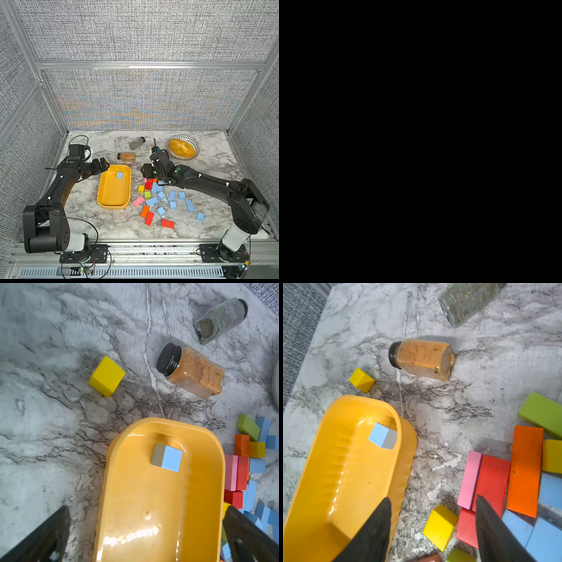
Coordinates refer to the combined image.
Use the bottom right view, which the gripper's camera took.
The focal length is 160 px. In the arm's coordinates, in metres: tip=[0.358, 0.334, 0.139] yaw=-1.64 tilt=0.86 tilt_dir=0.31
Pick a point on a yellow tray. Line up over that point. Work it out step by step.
Yellow tray: at (351, 476)
Spot straight below the gripper: (467, 491)
Offset right in the image ≈ -0.222 m
Offset up in the image ≈ 0.011 m
Image right, in the arm's axes = (cos(yaw), sin(yaw)) = (cos(-1.64), sin(-1.64)) = (-0.069, -0.998)
Image up, in the arm's axes = (-sin(yaw), cos(yaw)) = (0.998, -0.069)
Move = offset right × image right + offset up × image up = -0.222 × (-0.069, -0.998) + 0.011 × (0.998, -0.069) = (0.026, 0.221) m
Goal = tip + move = (0.358, 0.334) + (0.026, 0.221) = (0.384, 0.555) m
Length of the move = √(0.026² + 0.221²) = 0.223 m
Lined up already (within 0.02 m)? 0.223 ≥ 0.02, so no
